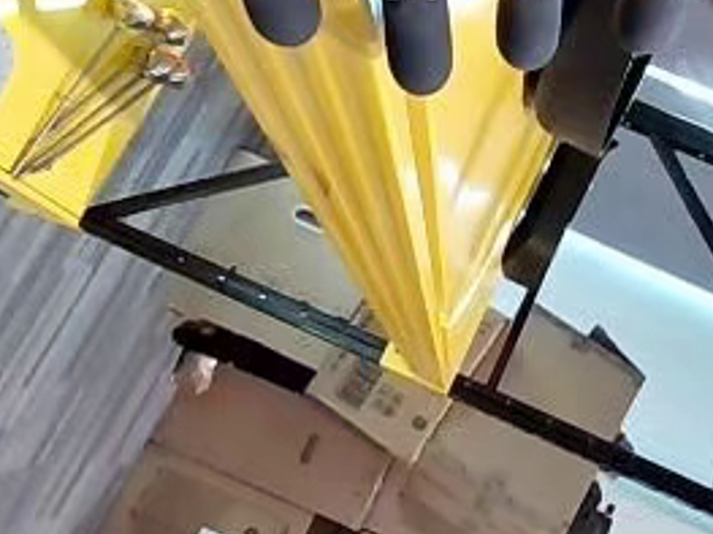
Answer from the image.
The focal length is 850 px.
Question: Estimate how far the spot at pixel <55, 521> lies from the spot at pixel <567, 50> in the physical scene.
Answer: 177.0 centimetres

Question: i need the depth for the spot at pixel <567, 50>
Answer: 31.5 centimetres

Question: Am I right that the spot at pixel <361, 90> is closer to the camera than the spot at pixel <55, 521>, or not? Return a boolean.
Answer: True

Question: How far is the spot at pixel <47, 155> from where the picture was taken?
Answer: 91.0 centimetres

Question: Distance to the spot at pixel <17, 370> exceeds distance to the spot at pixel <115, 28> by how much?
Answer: 56.0 centimetres

